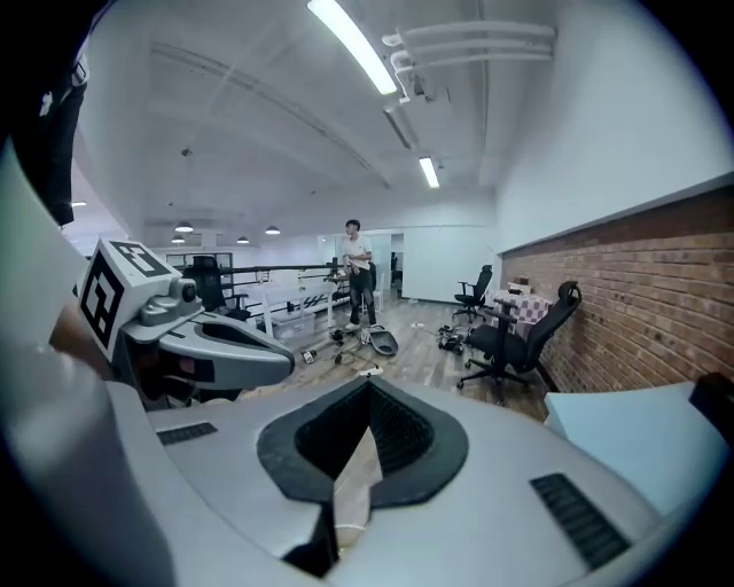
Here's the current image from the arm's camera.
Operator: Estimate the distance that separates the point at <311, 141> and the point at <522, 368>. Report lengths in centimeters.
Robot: 439 cm
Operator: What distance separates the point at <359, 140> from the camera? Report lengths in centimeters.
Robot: 261 cm
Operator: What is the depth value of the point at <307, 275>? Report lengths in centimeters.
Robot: 347 cm
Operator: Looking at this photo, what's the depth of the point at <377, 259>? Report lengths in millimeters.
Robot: 5627 mm
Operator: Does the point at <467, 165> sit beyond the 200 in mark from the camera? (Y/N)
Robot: N
